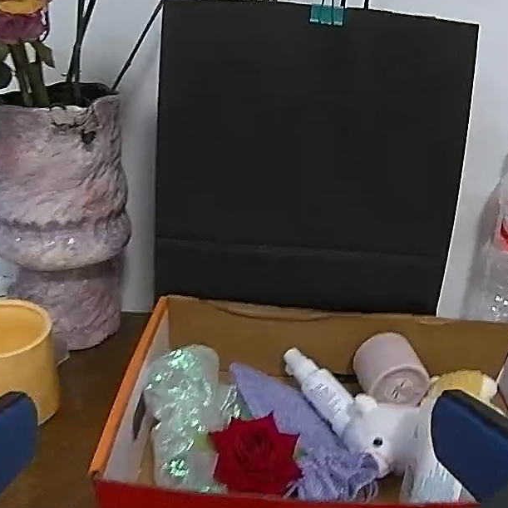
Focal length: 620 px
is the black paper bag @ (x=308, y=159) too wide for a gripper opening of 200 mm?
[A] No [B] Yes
[B] Yes
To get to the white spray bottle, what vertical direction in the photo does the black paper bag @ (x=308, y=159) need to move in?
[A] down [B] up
[A] down
